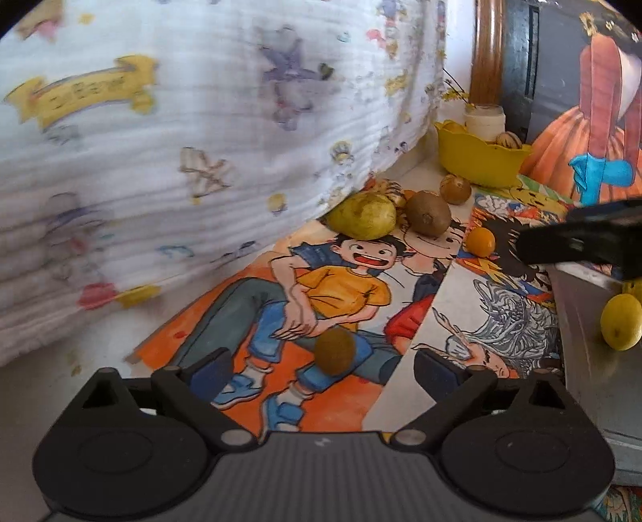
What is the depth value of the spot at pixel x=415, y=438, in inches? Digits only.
2

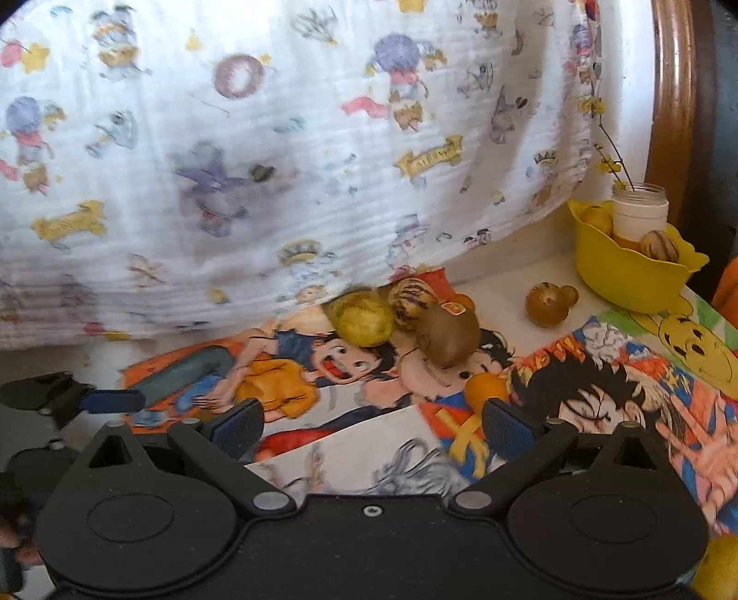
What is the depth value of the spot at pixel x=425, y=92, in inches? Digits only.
9

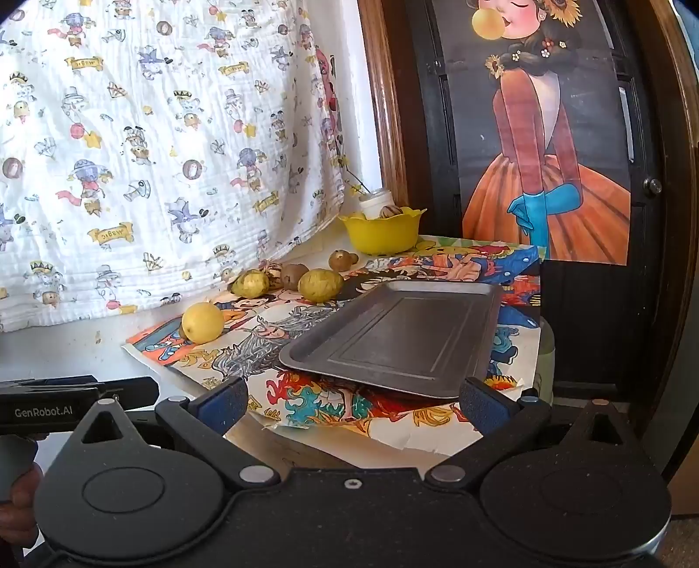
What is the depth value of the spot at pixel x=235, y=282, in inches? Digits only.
23

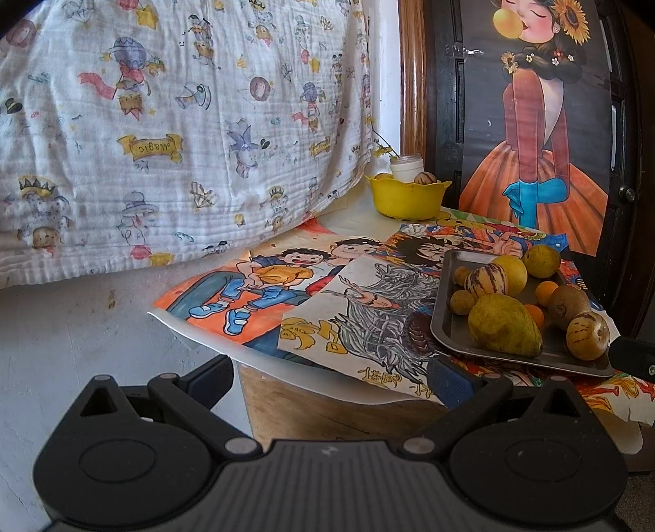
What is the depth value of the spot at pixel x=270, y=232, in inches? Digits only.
17

